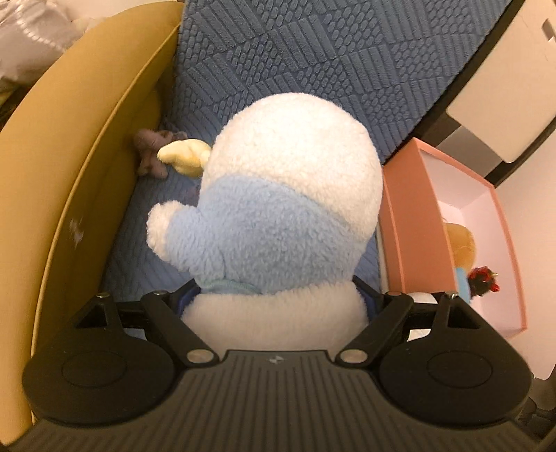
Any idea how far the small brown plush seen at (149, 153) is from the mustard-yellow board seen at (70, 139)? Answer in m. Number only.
0.148
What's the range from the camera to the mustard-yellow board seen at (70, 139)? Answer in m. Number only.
0.147
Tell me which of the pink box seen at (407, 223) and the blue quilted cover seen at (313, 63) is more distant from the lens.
pink box
